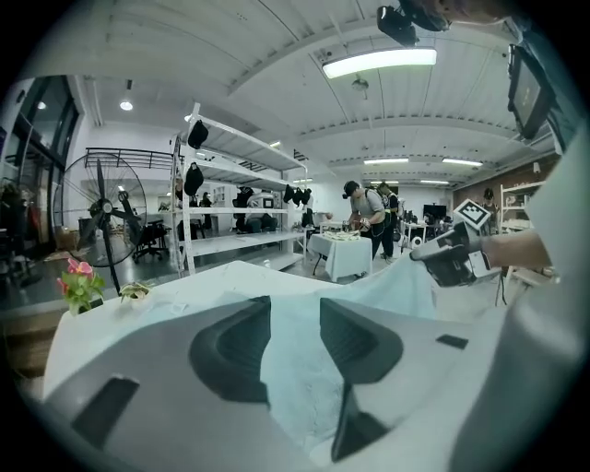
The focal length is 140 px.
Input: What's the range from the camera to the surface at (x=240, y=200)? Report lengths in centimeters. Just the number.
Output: 278.8
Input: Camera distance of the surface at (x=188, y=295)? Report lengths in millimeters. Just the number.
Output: 318
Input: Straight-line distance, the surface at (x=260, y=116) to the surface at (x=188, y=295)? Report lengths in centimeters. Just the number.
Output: 285.2
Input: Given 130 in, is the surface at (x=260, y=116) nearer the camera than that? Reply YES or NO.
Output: YES
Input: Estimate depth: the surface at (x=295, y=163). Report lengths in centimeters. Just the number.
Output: 220.4
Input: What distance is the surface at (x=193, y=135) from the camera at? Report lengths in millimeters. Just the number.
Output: 850
